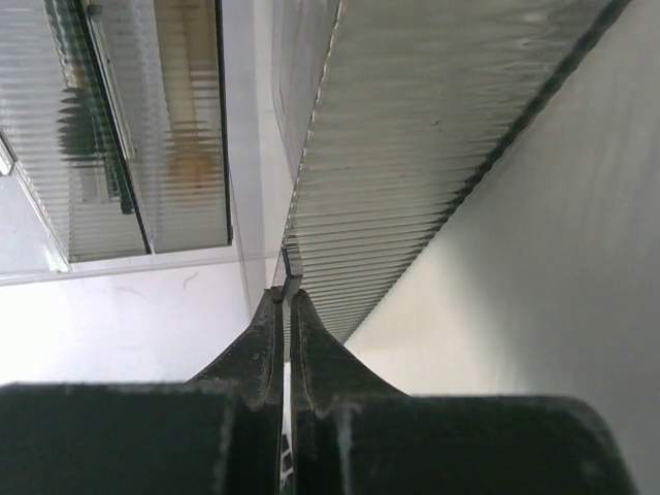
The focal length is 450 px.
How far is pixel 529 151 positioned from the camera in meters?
0.115

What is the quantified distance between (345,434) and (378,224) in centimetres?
12.3

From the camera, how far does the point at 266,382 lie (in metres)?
0.077

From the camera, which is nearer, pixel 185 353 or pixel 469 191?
pixel 469 191

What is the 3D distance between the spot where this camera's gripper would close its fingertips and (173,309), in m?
0.615

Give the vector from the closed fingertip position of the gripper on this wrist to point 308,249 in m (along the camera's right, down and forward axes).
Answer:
(0.006, -0.016, 0.005)

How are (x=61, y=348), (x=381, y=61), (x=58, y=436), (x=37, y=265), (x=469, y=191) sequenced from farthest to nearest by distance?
(x=61, y=348)
(x=37, y=265)
(x=469, y=191)
(x=381, y=61)
(x=58, y=436)

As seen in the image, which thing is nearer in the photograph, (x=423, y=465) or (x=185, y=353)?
(x=423, y=465)

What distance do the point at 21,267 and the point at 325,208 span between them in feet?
2.121

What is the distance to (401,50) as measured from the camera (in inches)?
3.94

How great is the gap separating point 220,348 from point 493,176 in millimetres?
700

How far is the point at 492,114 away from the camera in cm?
11.6

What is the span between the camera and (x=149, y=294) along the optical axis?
26.98 inches

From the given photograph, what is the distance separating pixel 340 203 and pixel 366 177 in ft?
0.040

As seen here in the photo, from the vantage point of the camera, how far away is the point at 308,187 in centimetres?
12.9

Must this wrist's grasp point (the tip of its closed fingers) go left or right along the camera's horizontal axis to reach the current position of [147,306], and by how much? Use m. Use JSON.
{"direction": "left", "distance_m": 0.280}

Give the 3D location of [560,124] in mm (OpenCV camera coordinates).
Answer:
(52, -28, 104)

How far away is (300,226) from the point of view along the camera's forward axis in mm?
143

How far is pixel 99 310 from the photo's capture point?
2.208 feet

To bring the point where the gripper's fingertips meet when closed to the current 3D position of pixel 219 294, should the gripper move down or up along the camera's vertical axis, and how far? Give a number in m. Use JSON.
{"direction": "down", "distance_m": 0.060}

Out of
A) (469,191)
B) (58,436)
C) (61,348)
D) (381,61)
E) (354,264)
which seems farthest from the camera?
(61,348)

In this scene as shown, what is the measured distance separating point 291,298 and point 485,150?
0.070 metres

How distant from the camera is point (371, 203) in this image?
14.3 centimetres

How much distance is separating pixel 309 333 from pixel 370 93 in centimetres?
5.9

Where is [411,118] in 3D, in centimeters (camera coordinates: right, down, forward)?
(2.1, -3.3, 11.6)

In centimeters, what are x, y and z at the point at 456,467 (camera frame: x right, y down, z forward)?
(0.9, 1.5, 3.1)

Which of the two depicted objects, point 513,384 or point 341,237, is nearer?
point 513,384
